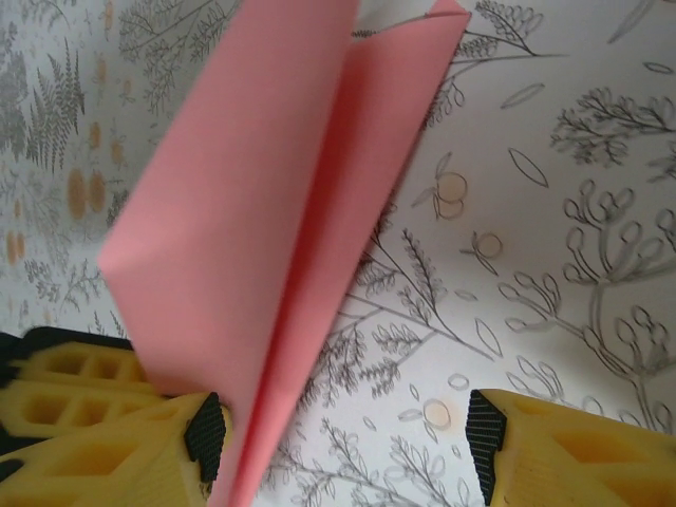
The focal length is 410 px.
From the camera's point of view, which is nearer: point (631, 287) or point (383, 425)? Point (631, 287) is nearer.
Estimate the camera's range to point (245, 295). Looks like 11.8 centimeters.
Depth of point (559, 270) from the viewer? That's 10.4 centimeters.
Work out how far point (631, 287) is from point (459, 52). It's about 7.7 centimeters.
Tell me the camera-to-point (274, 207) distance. Depth: 11.0 centimeters.
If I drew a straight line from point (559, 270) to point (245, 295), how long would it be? I get 8.4 centimeters.
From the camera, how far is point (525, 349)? The depth is 11.0 centimeters.
